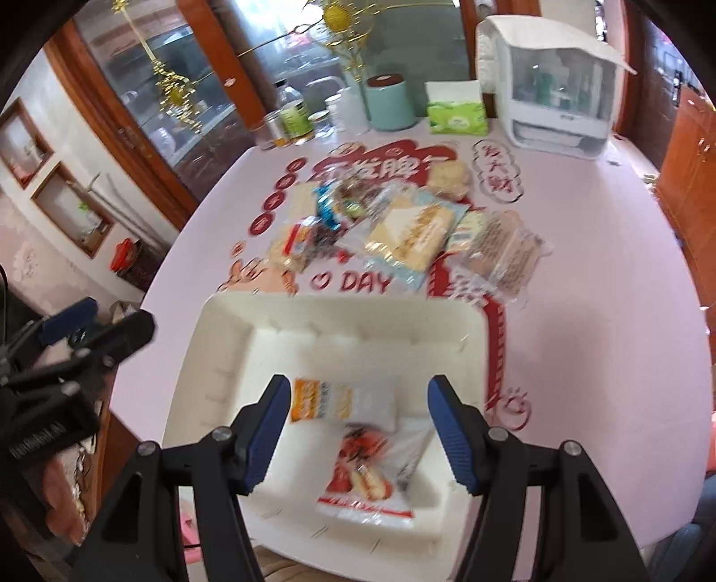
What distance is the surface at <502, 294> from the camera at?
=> ~0.281 meters
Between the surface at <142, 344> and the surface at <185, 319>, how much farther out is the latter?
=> ~0.329 meters
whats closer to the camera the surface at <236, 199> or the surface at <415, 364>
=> The surface at <415, 364>
